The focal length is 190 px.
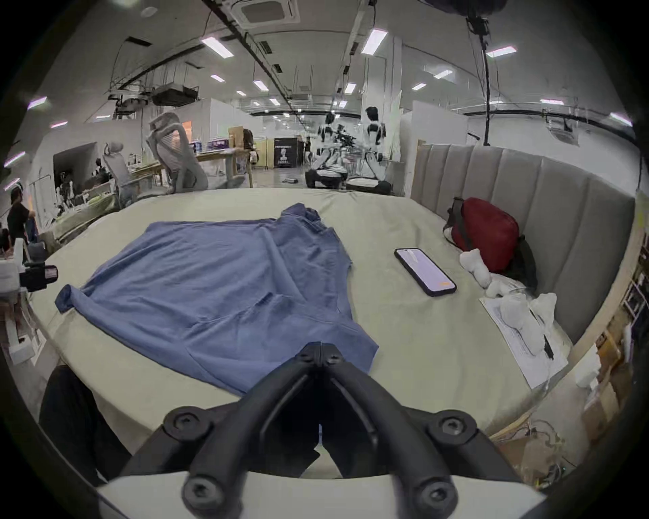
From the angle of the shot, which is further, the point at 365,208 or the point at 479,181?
the point at 365,208

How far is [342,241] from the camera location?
1.539ft

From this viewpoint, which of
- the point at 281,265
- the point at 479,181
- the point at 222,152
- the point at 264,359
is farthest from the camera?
the point at 222,152

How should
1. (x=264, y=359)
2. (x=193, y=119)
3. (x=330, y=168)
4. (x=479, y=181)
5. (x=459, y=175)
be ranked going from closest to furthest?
(x=264, y=359)
(x=479, y=181)
(x=459, y=175)
(x=330, y=168)
(x=193, y=119)

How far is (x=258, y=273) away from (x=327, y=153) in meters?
3.73

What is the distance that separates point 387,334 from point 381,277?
5.21 inches

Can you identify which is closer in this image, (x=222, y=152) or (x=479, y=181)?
(x=479, y=181)

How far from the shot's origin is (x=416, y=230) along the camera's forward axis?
57.9 centimetres

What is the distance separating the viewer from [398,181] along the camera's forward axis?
3052 mm

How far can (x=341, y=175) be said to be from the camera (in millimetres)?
3871

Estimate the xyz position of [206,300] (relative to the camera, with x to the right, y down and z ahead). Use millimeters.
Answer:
(-179, 62, 252)

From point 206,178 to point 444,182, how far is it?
1.42 metres

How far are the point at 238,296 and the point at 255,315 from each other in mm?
53

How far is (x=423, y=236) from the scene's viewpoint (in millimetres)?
544

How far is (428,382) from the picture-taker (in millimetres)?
172

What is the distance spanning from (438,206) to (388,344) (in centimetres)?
79.3

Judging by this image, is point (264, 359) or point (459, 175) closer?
point (264, 359)

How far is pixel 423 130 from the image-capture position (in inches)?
88.96

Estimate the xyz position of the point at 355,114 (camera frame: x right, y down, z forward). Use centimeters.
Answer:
(115.5, -546.7, 588.1)

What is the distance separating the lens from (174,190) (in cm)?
101.6

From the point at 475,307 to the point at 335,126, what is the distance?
13.263 feet

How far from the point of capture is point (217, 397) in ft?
0.48

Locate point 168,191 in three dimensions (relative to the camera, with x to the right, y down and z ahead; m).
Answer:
(-1.097, -0.478, 1.001)
